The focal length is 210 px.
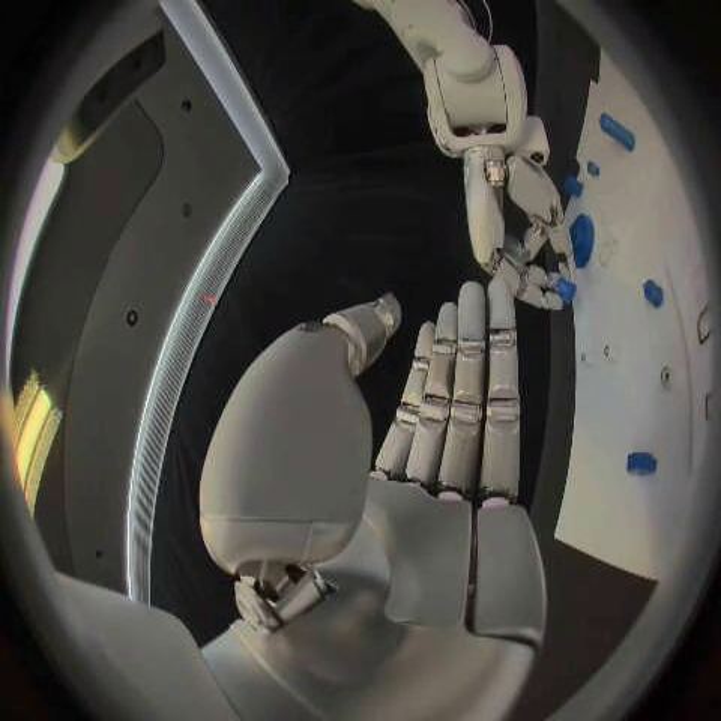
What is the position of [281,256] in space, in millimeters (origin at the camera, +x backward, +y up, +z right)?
(-1007, 466, -442)

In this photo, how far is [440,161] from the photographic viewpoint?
811 millimetres

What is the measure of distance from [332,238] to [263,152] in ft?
3.376

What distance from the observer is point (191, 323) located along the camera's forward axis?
3.345ft

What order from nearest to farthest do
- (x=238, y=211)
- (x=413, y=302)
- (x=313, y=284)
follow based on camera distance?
(x=413, y=302) < (x=313, y=284) < (x=238, y=211)

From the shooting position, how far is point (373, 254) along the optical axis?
780 mm

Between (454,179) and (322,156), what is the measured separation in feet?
3.324

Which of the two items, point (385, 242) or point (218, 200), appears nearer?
point (385, 242)

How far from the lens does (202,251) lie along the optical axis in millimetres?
982

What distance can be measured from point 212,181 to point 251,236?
0.434 metres

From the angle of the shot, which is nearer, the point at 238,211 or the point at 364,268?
the point at 364,268

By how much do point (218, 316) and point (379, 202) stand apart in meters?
1.073

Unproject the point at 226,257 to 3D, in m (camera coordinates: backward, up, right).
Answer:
(-1.120, 0.564, -0.916)

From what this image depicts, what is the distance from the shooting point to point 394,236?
2.527 ft

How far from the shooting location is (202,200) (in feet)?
2.934

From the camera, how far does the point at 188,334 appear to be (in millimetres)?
1013

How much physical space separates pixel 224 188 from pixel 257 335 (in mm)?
953

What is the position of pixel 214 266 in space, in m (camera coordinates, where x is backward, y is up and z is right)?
(-1.068, 0.502, -0.971)

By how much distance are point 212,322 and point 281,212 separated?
2.450 feet

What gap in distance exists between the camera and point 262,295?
96.0 centimetres

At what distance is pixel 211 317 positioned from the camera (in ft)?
3.676

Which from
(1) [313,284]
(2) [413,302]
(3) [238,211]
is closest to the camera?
(2) [413,302]

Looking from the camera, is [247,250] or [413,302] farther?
[247,250]
